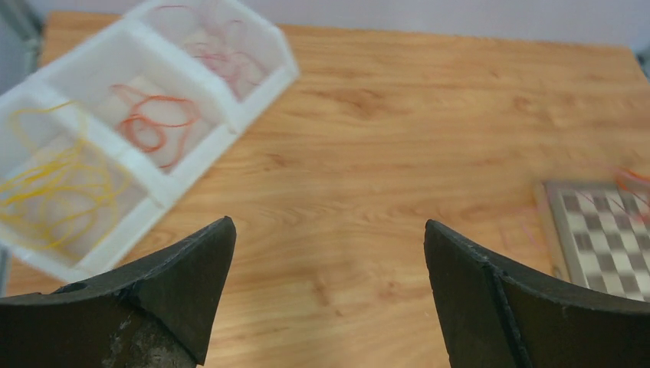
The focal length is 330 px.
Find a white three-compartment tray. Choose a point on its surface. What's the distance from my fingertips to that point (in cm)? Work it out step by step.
Where the fingertips would meet: pixel (327, 225), depth ≈ 14.9 cm
White three-compartment tray: pixel (139, 55), depth ≈ 40.6 cm
Ahead = object depth − fingertip depth = 40.6 − 14.9 = 25.7 cm
Right of the fingertips ≈ -23.6 cm
Down from the fingertips ≈ -18.0 cm
Straight-line distance = √(ahead² + right² + down²) = √(25.7² + (-23.6)² + (-18.0)²) = 39.3 cm
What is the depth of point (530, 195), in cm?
52.8
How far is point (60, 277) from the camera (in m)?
0.300
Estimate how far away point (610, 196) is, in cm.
53.3
